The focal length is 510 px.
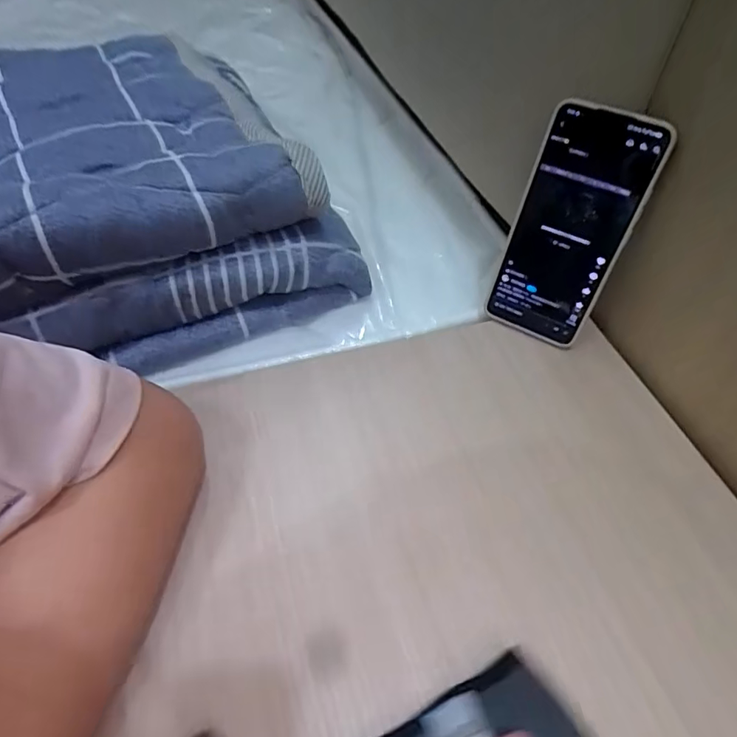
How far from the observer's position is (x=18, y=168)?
1.226 ft

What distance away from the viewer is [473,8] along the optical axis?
0.754 ft

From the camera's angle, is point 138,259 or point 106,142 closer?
point 138,259

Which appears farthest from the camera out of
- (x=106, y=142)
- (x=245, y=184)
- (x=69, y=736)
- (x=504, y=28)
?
(x=106, y=142)

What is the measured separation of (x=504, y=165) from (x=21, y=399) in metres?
0.404

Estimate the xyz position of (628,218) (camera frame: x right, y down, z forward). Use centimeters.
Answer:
(17.5, -10.1, 34.4)

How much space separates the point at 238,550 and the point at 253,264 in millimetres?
201

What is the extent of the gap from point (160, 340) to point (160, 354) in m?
0.012

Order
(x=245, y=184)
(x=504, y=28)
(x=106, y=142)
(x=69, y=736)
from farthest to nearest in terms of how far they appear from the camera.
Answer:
(x=106, y=142) → (x=245, y=184) → (x=504, y=28) → (x=69, y=736)

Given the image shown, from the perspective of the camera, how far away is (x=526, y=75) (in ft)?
1.088

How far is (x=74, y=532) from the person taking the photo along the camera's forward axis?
9.51 inches

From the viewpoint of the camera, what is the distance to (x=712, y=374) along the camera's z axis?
0.325 m

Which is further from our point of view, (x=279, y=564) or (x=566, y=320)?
(x=566, y=320)

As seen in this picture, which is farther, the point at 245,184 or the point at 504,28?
the point at 245,184

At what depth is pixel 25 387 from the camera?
0.769ft

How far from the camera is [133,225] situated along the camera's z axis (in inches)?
12.94

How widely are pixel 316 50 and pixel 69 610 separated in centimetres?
74.9

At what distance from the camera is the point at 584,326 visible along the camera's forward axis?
0.391 m

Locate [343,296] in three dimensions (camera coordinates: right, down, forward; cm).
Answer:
(-2.1, -6.0, 42.6)

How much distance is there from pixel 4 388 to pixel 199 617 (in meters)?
0.152

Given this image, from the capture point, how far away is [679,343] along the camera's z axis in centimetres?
34.0

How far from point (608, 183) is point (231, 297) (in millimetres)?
278

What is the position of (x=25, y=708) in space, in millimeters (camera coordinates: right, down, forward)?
(-145, 143, 215)
